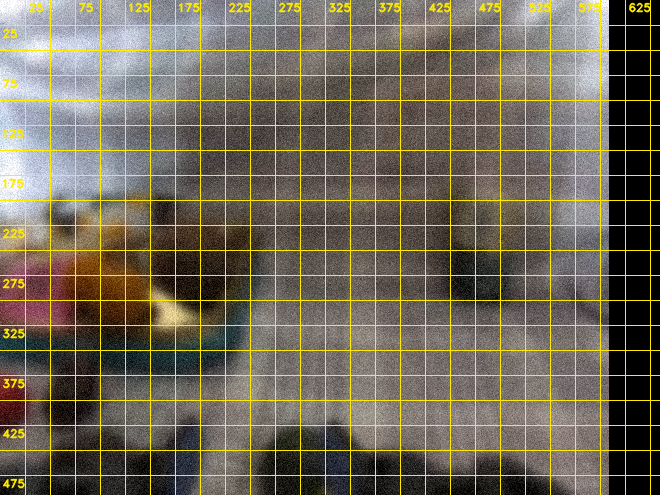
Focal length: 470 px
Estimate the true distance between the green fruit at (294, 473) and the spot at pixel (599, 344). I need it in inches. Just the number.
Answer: 10.8
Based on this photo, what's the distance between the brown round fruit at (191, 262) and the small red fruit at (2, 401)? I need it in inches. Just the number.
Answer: 6.0
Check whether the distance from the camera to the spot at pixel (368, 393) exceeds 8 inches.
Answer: Yes
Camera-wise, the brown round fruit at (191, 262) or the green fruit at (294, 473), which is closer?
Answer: green fruit
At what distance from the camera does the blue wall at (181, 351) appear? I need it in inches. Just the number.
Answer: 10.8
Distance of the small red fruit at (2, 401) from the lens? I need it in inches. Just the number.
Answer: 8.6
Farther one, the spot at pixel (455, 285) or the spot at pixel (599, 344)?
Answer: spot at pixel (455, 285)
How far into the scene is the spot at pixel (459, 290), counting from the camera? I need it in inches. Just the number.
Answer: 15.1
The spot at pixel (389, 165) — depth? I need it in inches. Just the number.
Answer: 16.2
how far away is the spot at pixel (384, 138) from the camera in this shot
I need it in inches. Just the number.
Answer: 16.0
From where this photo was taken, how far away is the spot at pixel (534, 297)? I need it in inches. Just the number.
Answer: 15.3
